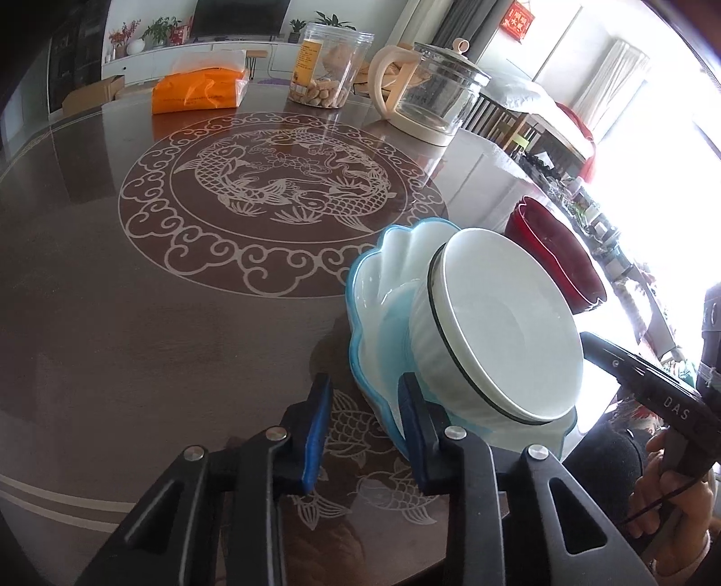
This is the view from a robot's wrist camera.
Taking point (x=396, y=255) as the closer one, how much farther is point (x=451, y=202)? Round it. Approximately 16cm
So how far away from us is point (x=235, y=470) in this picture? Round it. Approximately 6cm
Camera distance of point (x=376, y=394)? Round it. Approximately 11cm
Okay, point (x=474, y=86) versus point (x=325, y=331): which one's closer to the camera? Point (x=325, y=331)
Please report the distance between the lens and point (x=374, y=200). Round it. Approximately 26cm
